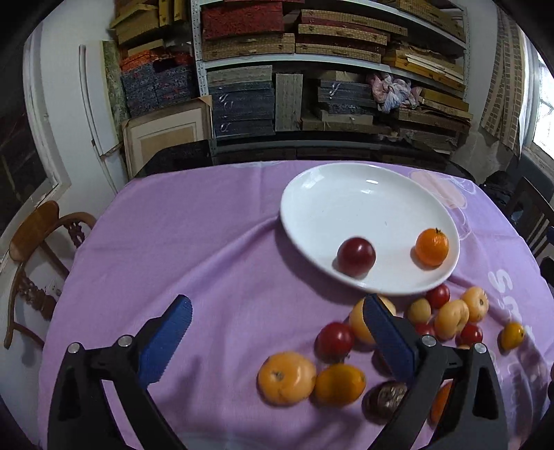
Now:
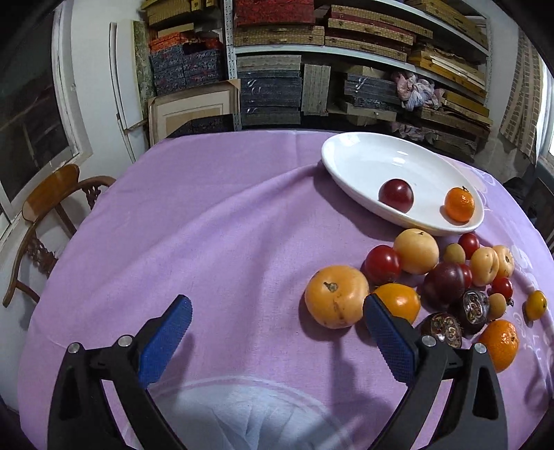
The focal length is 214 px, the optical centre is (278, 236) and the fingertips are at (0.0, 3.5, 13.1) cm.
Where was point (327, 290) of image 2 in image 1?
[275, 378]
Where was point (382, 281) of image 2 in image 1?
[332, 358]
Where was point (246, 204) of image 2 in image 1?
[206, 278]
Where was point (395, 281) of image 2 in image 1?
[344, 358]
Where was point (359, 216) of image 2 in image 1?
[318, 279]
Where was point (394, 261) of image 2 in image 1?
[346, 338]
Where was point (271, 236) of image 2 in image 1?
[230, 312]
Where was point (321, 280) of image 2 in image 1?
[269, 368]
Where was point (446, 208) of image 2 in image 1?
[417, 252]
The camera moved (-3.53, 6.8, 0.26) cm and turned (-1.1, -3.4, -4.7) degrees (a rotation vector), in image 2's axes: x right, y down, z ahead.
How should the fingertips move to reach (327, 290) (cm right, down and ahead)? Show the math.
In image 1: (275, 378)
Lens distortion: too large to triangulate
Depth ≈ 13.0 cm
Right of the camera ≈ 3.1 cm
Down from the camera ≈ 3.4 cm
Offset = (right, down, depth) - fingertips = (3.1, 3.4, 13.0) - (0.0, 3.5, 13.1) = (3.1, -0.1, -0.1) cm
Between the fingers? maybe
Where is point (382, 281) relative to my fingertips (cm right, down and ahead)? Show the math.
In image 1: (332, 358)
Lens distortion: too large to triangulate
Depth ≈ 15.2 cm
Right of the camera ≈ 8.2 cm
Down from the camera ≈ 3.5 cm
Offset = (right, down, depth) - fingertips = (8.2, 3.5, 15.2) - (0.0, 3.5, 13.1) = (8.2, 0.0, 2.1) cm
Between the fingers? no
